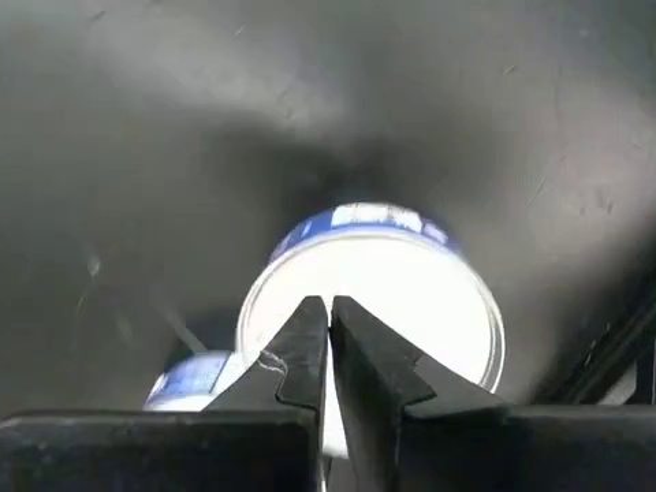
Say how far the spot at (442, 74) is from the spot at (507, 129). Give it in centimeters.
Approximately 2.8 centimeters.
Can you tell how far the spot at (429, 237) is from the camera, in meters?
Approximately 0.141 meters.
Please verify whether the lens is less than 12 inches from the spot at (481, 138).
Yes.
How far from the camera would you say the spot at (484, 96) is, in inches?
Approximately 5.9 inches.
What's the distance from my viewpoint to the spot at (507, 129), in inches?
Approximately 6.0 inches.
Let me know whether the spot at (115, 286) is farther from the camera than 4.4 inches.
Yes.
